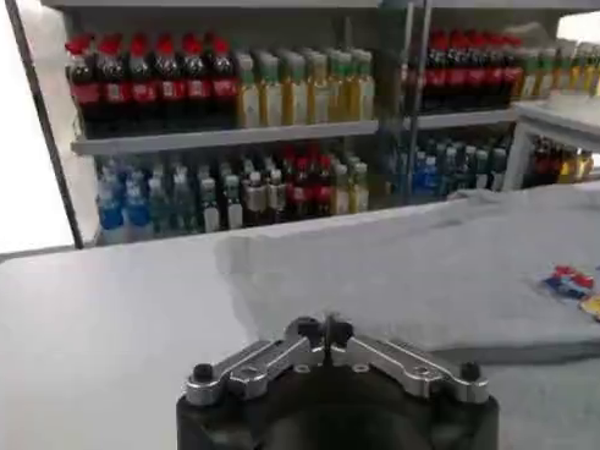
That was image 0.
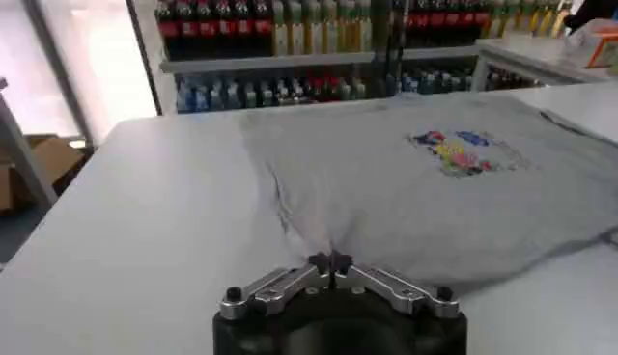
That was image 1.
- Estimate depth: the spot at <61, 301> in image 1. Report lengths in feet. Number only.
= 1
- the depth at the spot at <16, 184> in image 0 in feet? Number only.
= 5
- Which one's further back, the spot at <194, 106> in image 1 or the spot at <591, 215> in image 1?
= spot at <194, 106> in image 1
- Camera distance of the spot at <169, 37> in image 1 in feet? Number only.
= 4
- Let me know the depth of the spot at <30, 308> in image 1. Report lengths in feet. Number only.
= 1
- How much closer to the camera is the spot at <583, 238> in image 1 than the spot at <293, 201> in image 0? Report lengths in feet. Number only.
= 3
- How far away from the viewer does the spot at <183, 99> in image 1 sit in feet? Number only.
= 5
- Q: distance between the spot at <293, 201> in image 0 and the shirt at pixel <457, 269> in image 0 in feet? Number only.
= 3
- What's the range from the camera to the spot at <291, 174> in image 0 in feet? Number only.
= 4
